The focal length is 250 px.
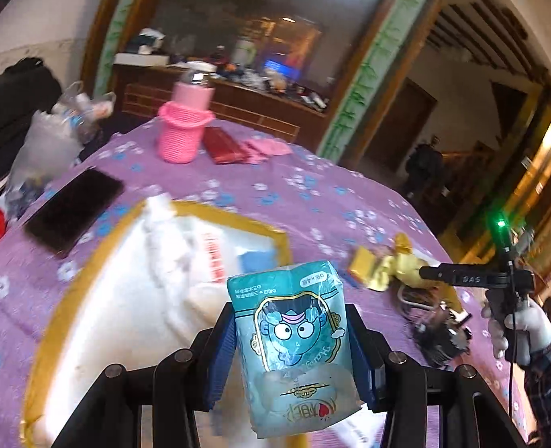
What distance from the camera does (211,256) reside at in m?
0.233

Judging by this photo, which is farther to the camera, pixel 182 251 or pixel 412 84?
pixel 412 84

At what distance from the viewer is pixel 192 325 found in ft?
0.607

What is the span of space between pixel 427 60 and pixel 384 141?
6.340 feet

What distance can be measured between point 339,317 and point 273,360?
3.3cm

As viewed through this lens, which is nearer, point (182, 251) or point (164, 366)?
point (164, 366)

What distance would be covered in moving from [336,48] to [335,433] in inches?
59.82

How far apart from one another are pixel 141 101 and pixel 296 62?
0.849 meters

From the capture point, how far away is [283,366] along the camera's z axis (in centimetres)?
8.9

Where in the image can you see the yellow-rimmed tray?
[52,336]

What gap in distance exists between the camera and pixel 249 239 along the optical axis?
0.293 m

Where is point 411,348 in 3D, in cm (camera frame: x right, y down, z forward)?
(18.5, 16.7, 26.9)

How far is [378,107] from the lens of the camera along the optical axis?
3.924 ft

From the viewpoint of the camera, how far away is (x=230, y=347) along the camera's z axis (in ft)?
0.298

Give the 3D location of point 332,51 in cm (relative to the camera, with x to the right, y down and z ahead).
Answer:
(29.6, -96.9, 110.2)

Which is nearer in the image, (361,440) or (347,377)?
(347,377)

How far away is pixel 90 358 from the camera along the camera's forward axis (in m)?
0.134

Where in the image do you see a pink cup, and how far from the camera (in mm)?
(184, 131), 383 mm

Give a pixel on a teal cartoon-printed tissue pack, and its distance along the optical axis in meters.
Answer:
(293,352), 0.091 meters

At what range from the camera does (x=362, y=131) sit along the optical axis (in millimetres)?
1309
